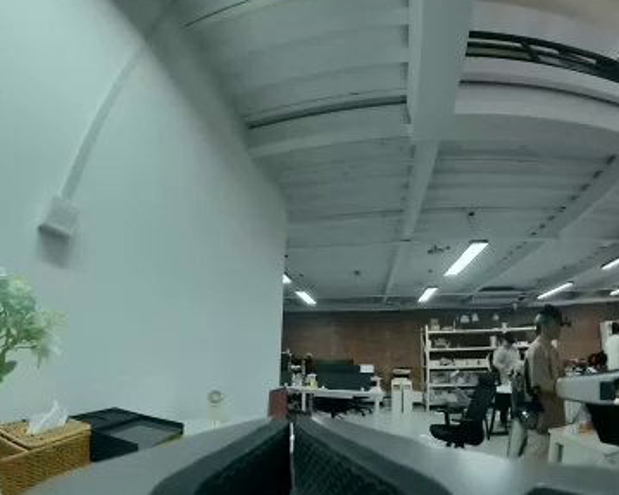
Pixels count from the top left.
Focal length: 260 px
between the point at 212,464 and the point at 373,300 which is further from camera
Return JSON.
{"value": "point at 373,300"}

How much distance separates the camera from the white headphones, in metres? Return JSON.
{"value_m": null}

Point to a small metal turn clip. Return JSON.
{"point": null}

Point to a black box. Return JSON.
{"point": [131, 432]}

